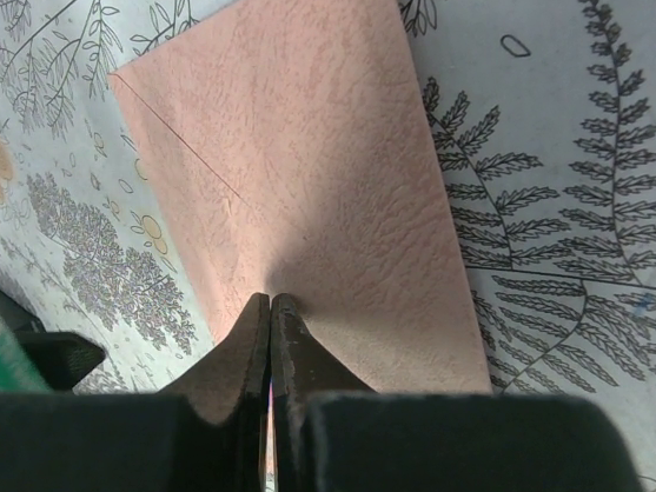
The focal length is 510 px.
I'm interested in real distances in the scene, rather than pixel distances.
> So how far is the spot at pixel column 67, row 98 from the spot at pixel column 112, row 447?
18.5 centimeters
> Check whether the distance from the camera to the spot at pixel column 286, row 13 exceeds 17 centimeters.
Nope
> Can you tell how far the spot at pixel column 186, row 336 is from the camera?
20.7 centimeters
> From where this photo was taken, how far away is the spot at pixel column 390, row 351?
12.9 centimeters
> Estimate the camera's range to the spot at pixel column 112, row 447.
3.0 centimeters
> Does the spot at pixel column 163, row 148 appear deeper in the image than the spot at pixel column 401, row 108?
Yep
